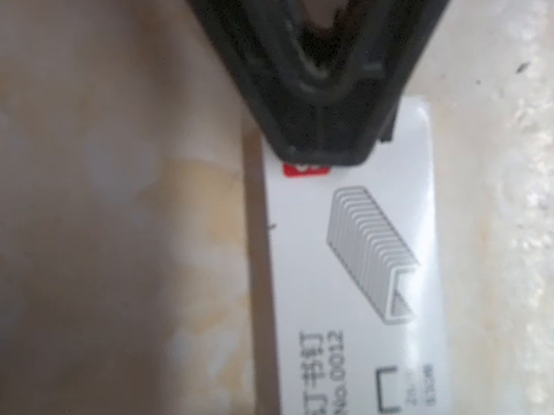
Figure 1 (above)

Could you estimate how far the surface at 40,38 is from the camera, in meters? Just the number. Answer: 0.112
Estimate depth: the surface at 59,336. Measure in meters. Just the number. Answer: 0.113
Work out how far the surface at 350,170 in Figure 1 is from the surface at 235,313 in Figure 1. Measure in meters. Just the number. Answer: 0.038
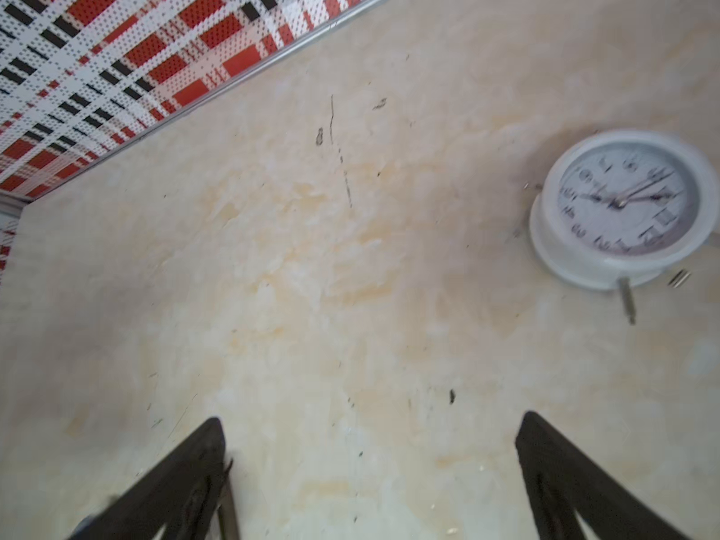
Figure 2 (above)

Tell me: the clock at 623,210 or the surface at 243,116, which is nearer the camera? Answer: clock at 623,210
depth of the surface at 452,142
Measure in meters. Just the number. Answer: 0.273
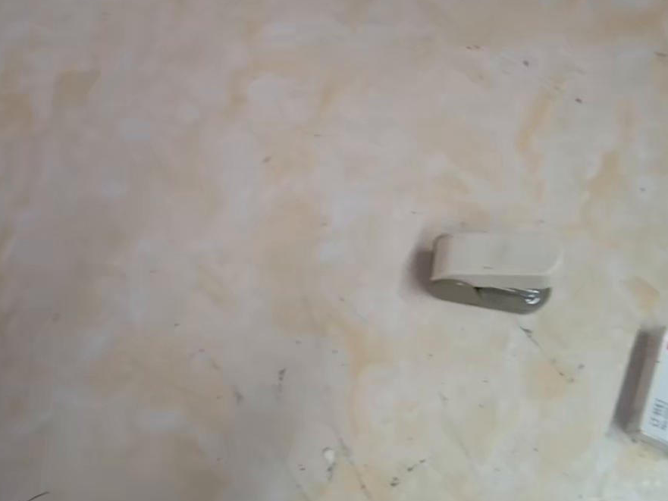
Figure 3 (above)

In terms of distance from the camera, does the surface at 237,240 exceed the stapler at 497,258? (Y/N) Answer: Y
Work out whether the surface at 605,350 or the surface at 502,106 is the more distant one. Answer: surface at 502,106
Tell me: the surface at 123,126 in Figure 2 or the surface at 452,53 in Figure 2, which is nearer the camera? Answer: surface at 452,53 in Figure 2
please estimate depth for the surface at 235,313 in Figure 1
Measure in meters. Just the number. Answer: 0.108
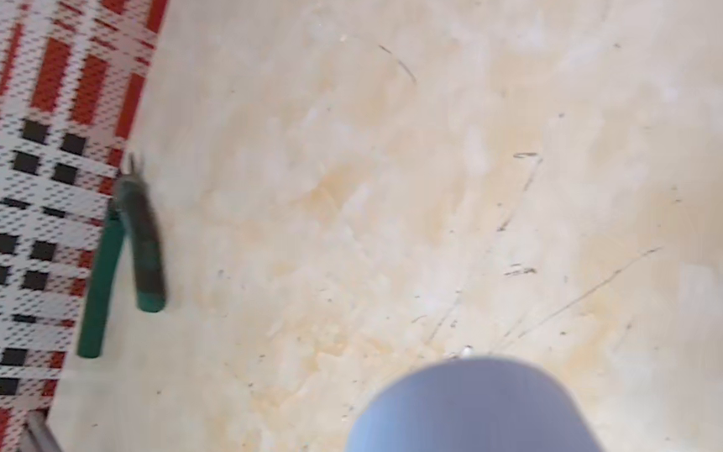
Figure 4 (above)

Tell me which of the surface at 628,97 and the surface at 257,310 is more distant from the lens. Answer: surface at 257,310
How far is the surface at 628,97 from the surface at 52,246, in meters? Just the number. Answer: 0.637
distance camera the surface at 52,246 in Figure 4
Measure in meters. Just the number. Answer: 0.684
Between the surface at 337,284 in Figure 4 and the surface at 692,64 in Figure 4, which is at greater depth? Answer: surface at 337,284 in Figure 4
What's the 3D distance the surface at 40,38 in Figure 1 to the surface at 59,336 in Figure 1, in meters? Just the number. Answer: 0.056
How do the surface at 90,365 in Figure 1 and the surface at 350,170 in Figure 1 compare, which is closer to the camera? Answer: surface at 350,170 in Figure 1
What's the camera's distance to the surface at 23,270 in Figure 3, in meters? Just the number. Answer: 0.312
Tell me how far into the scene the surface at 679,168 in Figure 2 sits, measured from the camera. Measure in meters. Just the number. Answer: 0.161
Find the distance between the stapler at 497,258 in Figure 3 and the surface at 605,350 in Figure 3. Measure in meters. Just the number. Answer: 0.081
